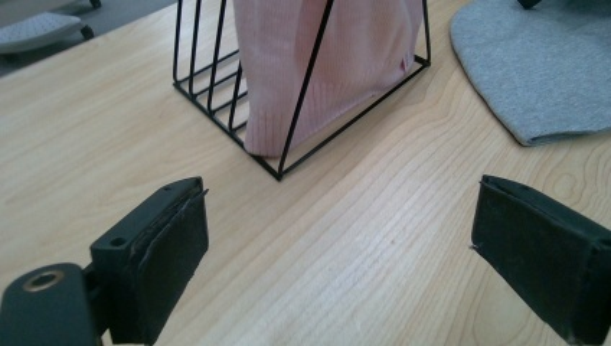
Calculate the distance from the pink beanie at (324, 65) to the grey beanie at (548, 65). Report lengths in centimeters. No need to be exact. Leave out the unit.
23

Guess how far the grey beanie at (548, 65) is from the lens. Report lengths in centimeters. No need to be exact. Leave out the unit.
28

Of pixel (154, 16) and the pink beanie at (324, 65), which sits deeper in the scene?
pixel (154, 16)

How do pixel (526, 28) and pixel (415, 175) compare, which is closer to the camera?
pixel (415, 175)

